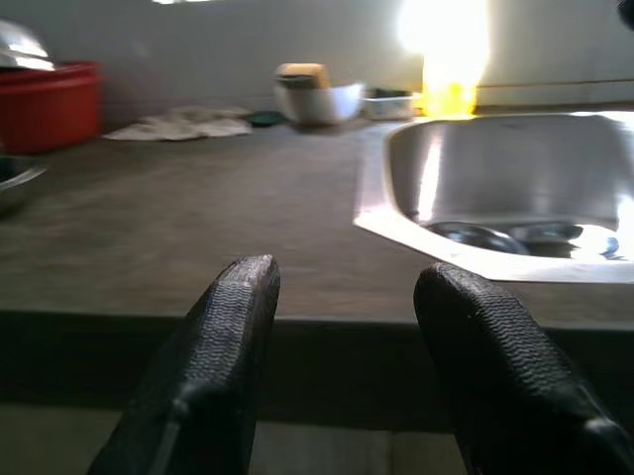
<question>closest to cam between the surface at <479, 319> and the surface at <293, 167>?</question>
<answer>the surface at <479, 319></answer>
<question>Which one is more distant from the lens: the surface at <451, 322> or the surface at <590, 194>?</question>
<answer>the surface at <590, 194></answer>
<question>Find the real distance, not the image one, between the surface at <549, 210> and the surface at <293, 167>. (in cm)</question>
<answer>about 47.7 centimeters</answer>
